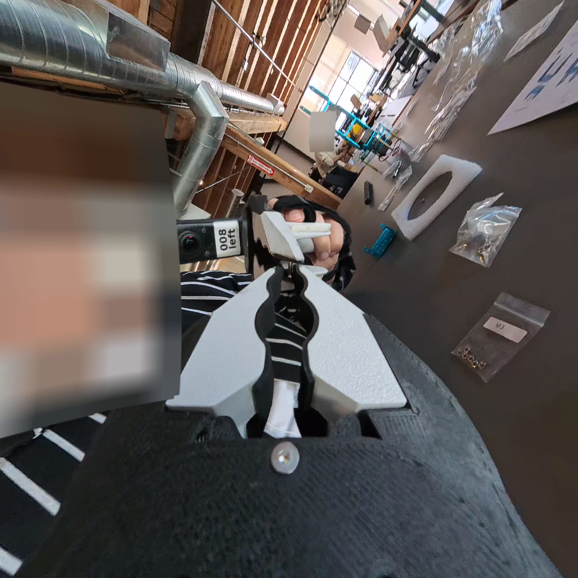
Does the spot at (190, 470) fall at a range of less than 10 cm from the camera? True or false? True
what is distance between the table @ (437, 313) and the spot at (98, 51) My estimate is 244.8 cm.
How far do you reckon the spot at (284, 258) is from the spot at (124, 43)? 250.6 cm or so.
Compute the depth of the table @ (437, 313) in camera coordinates. The camera is 25.2 cm from the table @ (437, 313).
depth of the spot at (168, 100) I'd say 283.9 cm.
